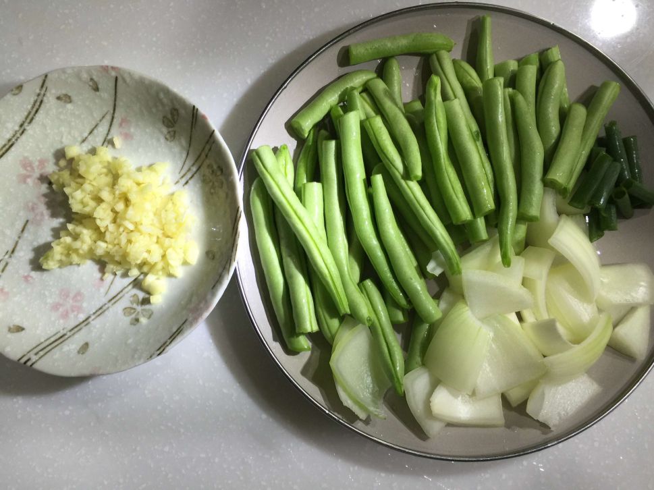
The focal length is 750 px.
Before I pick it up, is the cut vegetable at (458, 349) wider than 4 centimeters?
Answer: Nope
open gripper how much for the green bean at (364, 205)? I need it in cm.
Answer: 0.9 centimeters
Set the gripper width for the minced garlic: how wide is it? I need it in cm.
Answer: 7.1 centimeters
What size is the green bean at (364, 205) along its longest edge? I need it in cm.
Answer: 9.3 centimeters
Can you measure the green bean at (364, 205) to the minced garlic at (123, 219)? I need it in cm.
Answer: 11.2 centimeters
